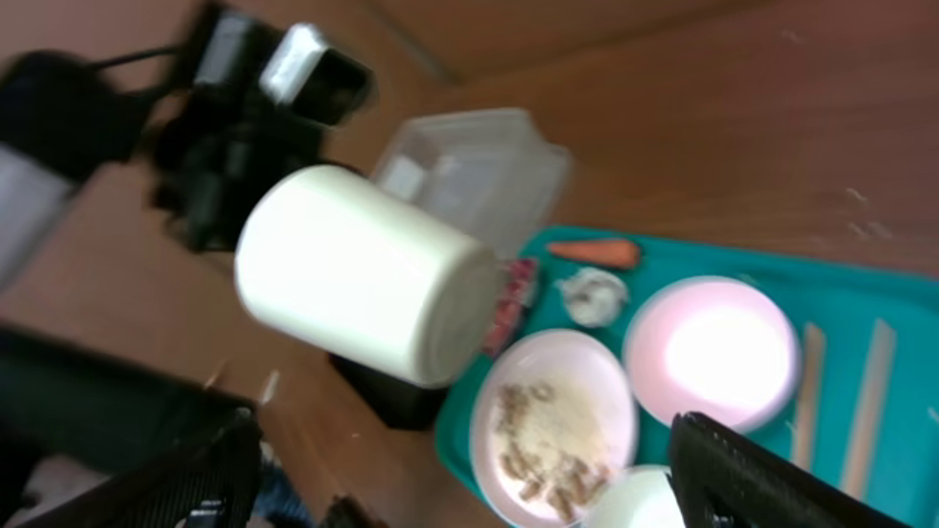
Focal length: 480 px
Which side of the frame should the arm head for if it wants to avoid the teal tray @ (837, 295): right or left? Left.
To slip past the white bowl @ (712, 345) without contact, should the gripper travel along the right or left part of the frame? Left.
